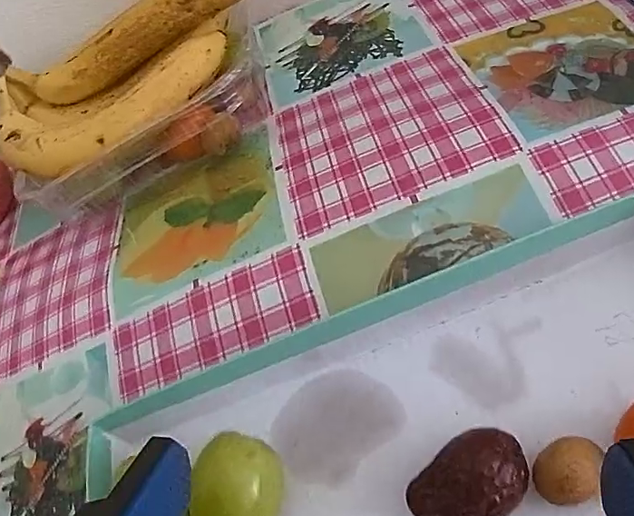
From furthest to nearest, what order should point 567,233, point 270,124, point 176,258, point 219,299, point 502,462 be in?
1. point 270,124
2. point 176,258
3. point 219,299
4. point 567,233
5. point 502,462

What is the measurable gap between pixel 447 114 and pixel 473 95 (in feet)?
0.071

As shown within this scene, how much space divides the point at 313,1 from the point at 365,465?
36.1 centimetres

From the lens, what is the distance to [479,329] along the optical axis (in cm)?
22.4

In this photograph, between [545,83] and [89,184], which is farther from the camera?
[89,184]

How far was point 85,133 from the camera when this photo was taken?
314 millimetres

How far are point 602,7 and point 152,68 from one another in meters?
0.293

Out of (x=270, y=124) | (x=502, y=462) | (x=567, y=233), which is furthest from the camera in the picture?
(x=270, y=124)

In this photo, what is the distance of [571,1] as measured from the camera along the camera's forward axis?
323 mm

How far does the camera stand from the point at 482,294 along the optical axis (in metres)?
0.225

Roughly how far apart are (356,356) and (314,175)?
0.360 ft

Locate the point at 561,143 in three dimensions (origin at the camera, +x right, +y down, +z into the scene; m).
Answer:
(0.120, -0.059, 0.253)

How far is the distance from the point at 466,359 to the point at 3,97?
335 millimetres

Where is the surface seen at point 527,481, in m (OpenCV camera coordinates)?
(0.070, 0.076, 0.168)

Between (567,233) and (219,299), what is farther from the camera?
(219,299)

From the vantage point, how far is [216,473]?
198mm

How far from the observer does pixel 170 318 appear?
28.8 centimetres

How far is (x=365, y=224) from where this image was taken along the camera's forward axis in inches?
10.63

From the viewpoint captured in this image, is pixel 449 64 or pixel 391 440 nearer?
pixel 391 440

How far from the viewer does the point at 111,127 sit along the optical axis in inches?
12.33

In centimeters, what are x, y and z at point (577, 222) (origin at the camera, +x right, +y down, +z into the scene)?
(10.3, -1.5, 20.4)

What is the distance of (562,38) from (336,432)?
10.51 inches

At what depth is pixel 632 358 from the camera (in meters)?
0.192
